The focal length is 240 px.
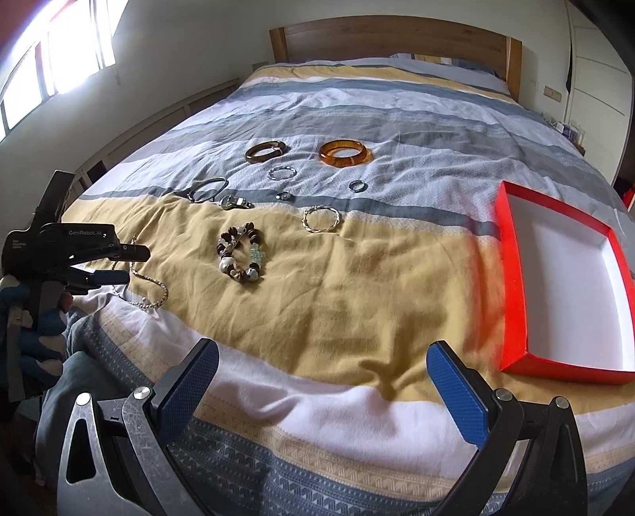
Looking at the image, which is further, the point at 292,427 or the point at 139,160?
the point at 139,160

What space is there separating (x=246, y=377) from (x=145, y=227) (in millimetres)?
276

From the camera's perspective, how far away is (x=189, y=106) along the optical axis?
4.369 feet

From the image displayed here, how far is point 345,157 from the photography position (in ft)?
1.10

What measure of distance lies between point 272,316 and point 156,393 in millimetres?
119

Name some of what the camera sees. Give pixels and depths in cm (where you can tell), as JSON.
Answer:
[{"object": "beaded bracelet", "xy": [240, 258]}, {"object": "amber bangle", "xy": [345, 153]}, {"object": "necklace", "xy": [152, 291]}, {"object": "thin twisted bangle", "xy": [321, 218]}, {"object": "brown bangle", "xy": [266, 151]}, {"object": "red box", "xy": [512, 278], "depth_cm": 15.8}]

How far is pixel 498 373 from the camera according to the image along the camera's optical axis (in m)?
0.13

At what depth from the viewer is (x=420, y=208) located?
24.6 cm

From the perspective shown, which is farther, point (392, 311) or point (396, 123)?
point (396, 123)

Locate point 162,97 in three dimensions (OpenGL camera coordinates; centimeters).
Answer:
(-109.9, 118.0, -108.3)

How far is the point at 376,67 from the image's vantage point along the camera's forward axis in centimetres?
100.6

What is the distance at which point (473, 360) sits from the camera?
0.14 metres

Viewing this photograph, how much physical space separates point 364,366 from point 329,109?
0.62m

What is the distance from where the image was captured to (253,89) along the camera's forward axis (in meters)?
1.06

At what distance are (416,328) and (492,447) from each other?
0.13 m

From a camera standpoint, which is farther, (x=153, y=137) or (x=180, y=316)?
(x=153, y=137)

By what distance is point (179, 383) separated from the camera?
70mm

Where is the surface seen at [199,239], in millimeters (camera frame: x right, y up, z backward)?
(-137, 34, -245)
